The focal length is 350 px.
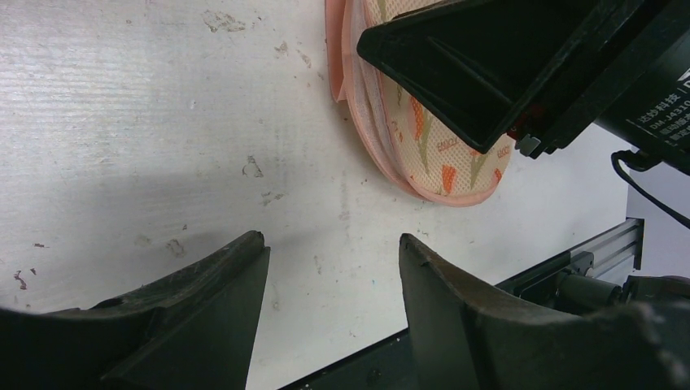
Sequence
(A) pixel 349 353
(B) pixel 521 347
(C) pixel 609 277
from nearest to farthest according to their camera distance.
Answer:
(B) pixel 521 347 → (A) pixel 349 353 → (C) pixel 609 277

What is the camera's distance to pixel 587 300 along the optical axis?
1.316 ft

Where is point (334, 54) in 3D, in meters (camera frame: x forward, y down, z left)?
(0.227, -0.094, 0.006)

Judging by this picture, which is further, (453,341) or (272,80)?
(272,80)

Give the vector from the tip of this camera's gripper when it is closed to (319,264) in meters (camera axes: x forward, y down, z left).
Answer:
(0.090, 0.027, 0.011)

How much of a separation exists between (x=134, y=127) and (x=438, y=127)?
0.19 meters

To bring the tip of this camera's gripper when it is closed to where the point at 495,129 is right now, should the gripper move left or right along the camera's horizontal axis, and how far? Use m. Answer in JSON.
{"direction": "right", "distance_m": 0.071}

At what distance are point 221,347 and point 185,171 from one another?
0.378ft

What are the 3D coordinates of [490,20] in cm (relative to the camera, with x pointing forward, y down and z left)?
(14.0, -7.2, -5.9)

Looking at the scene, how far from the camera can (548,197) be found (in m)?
0.41

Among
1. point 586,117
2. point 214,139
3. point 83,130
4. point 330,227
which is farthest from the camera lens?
point 330,227

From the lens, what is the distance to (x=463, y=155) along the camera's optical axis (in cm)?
26.3

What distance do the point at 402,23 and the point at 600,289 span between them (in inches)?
15.93

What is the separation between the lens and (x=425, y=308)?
3.86 inches

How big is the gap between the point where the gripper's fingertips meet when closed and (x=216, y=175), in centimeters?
8.4

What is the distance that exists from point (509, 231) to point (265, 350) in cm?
28.0

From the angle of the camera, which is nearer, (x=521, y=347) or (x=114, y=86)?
(x=521, y=347)

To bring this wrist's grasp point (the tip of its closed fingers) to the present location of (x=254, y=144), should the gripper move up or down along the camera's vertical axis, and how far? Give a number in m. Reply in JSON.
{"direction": "up", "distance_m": 0.049}

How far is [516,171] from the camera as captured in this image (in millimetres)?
368

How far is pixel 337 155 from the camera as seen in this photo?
9.35 inches

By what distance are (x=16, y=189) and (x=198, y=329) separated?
12.8 cm

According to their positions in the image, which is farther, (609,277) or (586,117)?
(609,277)

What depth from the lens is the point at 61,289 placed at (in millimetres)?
159

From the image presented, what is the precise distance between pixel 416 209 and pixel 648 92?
17.4 cm

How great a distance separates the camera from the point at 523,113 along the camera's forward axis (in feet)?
0.48

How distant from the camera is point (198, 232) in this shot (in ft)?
0.63

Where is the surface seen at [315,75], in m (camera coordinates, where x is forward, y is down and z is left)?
(0.221, -0.078, 0.017)
